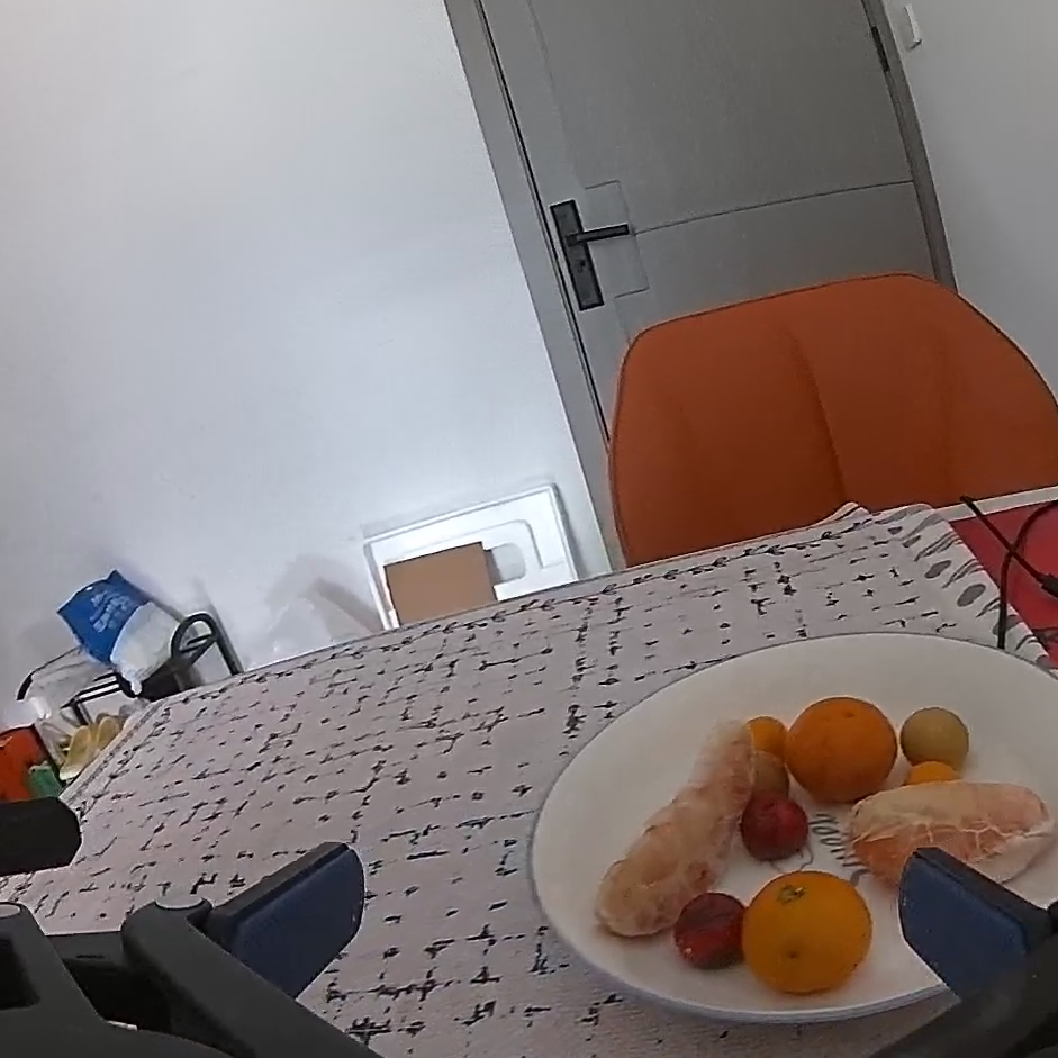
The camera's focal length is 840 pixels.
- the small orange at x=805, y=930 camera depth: 22.6 cm
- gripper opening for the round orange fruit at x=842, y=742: 4.3 cm
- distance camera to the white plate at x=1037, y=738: 27.9 cm
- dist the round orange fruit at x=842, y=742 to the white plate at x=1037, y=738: 7.3 cm
